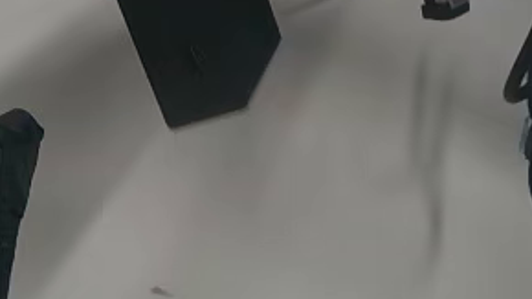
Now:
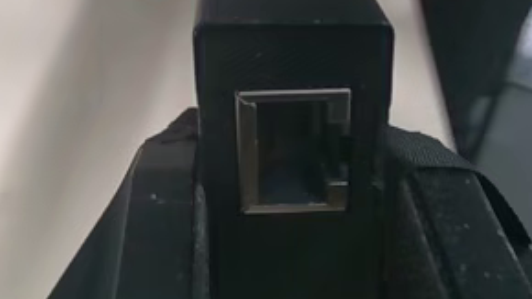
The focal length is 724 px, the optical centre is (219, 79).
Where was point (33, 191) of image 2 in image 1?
[174, 254]
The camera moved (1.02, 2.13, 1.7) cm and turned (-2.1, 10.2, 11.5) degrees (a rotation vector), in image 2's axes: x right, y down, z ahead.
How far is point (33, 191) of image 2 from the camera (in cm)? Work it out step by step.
In image 1: (174, 254)
Lens distortion: small
Corrected for the turn = (174, 254) rotated by (2.1, -10.2, -11.5) degrees = (78, 248)
Parallax in y = 248 - 191 = 57 px
Pixels from centre = 248 - 79 = 169 px
Depth = (focal length * move down - pixels from centre * move ahead) / parallax = (724 * 2.13 - 169 * 1.7) / 57 = (1542.12 - 287.3) / 57 = 1254.82 / 57 = 22.0 cm
